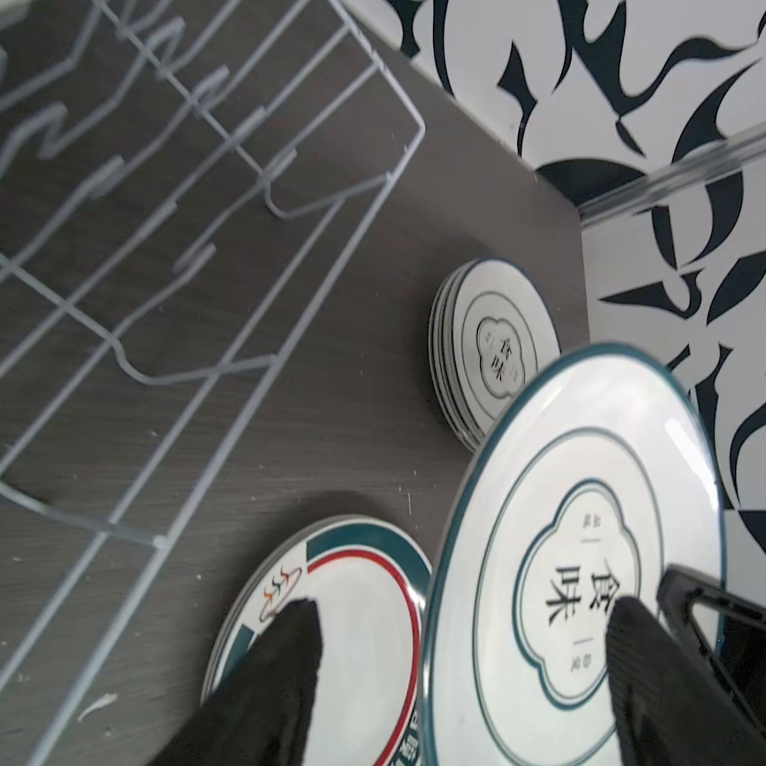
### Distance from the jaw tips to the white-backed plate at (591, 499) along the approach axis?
About 3.3 in.

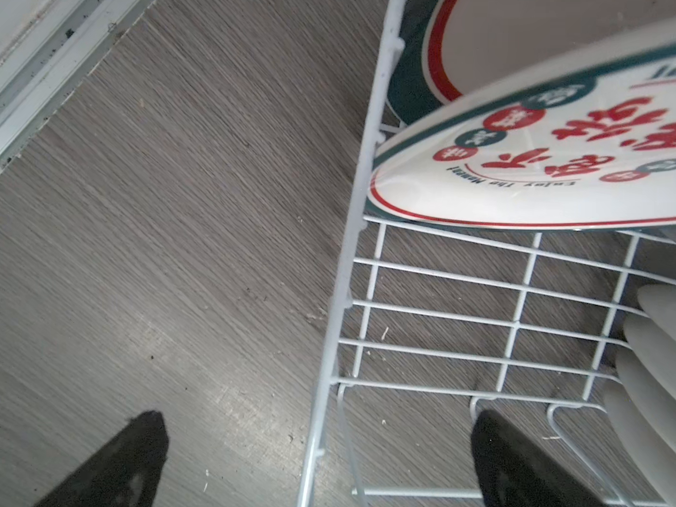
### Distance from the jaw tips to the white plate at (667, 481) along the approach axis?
About 1.9 in.

